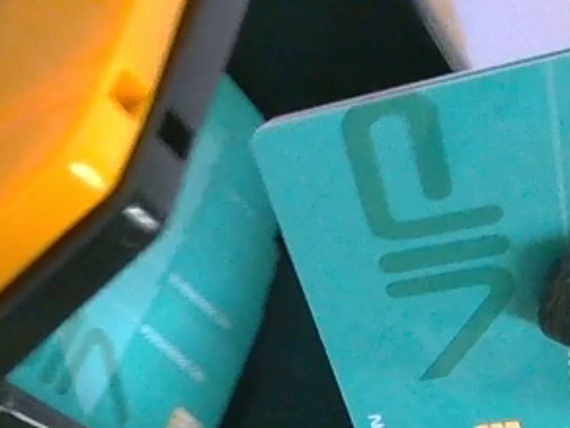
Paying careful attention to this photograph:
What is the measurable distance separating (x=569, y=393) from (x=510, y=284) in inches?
1.14

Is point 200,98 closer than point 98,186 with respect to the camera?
No

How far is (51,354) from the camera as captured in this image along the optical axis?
0.589 ft

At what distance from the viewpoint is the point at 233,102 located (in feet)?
0.839

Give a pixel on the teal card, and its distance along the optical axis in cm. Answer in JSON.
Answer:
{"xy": [463, 270], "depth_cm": 12.4}

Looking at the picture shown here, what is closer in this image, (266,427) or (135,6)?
(135,6)

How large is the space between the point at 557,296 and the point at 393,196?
0.100 feet

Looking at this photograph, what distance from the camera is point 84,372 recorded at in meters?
0.187

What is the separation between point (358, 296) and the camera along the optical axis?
0.423 ft

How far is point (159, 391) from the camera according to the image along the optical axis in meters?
0.205

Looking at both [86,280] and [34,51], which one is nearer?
[86,280]

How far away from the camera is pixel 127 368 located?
198 mm

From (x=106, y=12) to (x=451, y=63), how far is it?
0.468ft

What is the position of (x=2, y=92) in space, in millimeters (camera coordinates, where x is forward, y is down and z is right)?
(138, -22, -51)

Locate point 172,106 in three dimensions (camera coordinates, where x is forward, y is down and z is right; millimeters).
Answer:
(126, -17, -18)

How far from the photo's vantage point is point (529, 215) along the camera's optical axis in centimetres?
11.9

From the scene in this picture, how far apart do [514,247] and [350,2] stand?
131 mm

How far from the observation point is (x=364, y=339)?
0.133 m
